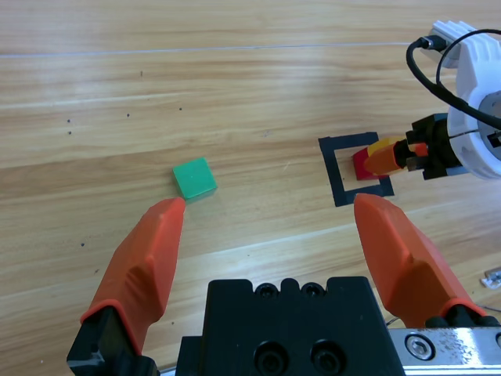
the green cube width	4.2 centimeters
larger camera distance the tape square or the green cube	the tape square
